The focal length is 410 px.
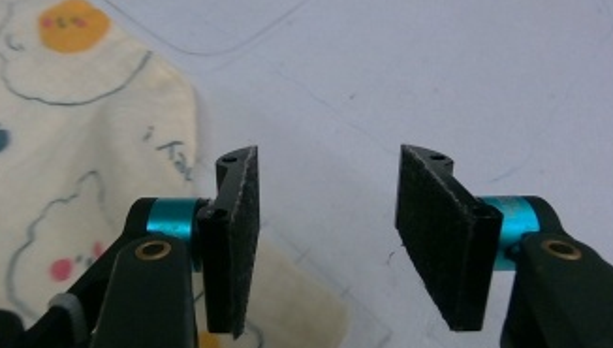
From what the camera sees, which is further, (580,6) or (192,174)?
(580,6)

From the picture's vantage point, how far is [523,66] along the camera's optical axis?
21.5cm

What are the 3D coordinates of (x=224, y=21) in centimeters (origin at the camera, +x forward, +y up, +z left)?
(21.5, 8.2, 4.4)

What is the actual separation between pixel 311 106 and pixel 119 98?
0.294 ft

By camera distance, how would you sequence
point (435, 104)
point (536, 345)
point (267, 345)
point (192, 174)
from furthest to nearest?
point (435, 104) > point (192, 174) > point (267, 345) > point (536, 345)

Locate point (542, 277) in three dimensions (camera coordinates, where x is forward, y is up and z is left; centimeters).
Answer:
(6.4, -1.6, -3.6)

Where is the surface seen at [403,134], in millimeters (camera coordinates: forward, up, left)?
(187, 18, -44)

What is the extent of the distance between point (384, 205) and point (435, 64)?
8.7 cm

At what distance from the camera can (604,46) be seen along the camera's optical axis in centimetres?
22.7

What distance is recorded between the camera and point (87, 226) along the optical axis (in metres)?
0.154

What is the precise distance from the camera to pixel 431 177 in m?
0.092

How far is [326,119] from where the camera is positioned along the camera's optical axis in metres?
0.188

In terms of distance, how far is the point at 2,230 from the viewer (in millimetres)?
150

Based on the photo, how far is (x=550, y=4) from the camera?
0.793 ft

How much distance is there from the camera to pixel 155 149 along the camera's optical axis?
17.3 cm

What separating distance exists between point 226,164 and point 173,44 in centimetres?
13.2

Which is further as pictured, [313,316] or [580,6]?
[580,6]

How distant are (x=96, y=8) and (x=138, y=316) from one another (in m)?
0.210

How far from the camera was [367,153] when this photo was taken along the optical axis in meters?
0.181

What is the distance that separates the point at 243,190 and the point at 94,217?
9.6cm

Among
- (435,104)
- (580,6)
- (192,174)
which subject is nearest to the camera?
(192,174)

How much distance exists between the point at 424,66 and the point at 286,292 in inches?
5.23
